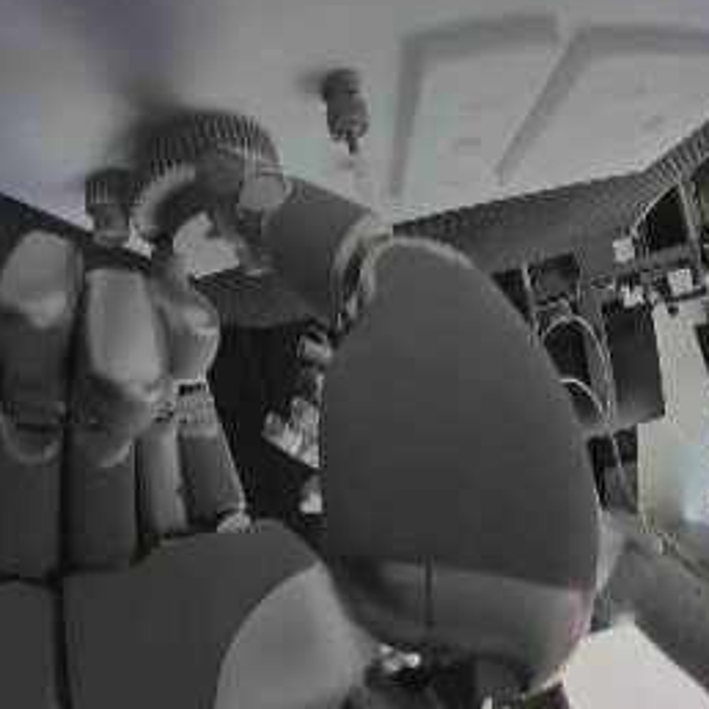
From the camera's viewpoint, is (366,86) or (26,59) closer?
(26,59)

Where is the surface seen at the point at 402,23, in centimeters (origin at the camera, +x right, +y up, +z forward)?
(1.8, 7.5, 9.2)

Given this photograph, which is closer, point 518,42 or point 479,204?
point 518,42

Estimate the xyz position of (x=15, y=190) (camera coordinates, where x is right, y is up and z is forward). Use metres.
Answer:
(-0.130, 0.051, 0.097)

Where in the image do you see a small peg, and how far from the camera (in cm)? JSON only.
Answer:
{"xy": [339, 97], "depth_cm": 10.6}

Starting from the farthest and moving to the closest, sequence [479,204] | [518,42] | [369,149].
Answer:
[479,204] > [369,149] > [518,42]

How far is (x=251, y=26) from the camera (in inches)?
3.10

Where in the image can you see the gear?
(207, 155)

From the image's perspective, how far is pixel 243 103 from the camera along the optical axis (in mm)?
106

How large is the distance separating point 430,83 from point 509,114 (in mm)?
51

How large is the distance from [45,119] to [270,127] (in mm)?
79

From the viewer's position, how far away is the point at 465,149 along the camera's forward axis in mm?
163

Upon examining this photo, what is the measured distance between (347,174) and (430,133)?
0.048 m

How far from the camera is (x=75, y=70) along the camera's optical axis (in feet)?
0.219

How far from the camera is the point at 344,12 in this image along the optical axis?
83 mm

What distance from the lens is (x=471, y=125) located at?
0.462ft

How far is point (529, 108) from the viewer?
137 millimetres

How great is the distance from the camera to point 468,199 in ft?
0.795

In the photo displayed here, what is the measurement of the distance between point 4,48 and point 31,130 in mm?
33
